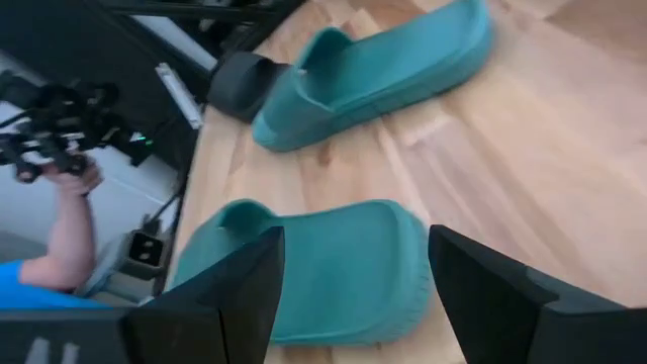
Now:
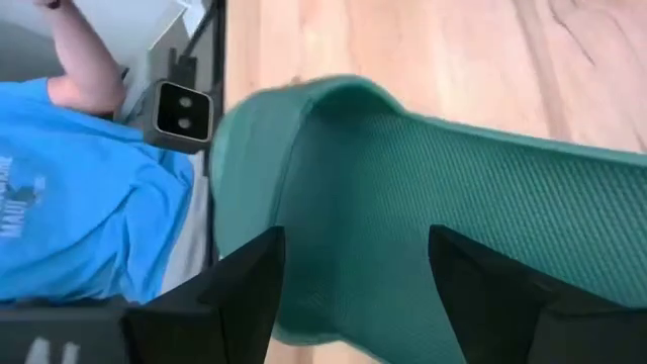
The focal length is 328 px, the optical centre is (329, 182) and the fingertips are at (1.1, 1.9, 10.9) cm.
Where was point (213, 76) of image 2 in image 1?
[170, 232]
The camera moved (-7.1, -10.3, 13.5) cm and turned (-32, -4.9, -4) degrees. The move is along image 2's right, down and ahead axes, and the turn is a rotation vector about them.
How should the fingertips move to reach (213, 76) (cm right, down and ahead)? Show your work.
In image 1: (170, 232)
Lens distortion: small
Without the rotation = (170, 232) rotated by (32, 4.9, 4) degrees = (196, 31)
Shift in y = 31 - 76 = -45 px
Pixels from centre = 31 - 182 = -151 px
Depth = (focal length * move down - pixels from centre * move ahead) / shift = (328 * (-10.3) - (-151) * 13.5) / (-45) = (-3378.4 - (-2038.5)) / (-45) = -1339.9 / (-45) = 29.8 cm
Right of the camera ~ -10.6 cm
Down from the camera ~ -9.8 cm
From the fingertips = (right, down, depth) - fingertips = (-10.6, -9.8, 29.8) - (1.1, 1.9, 10.9) = (-11.7, -11.7, 18.9) cm
Is that point where the fingertips would close? no
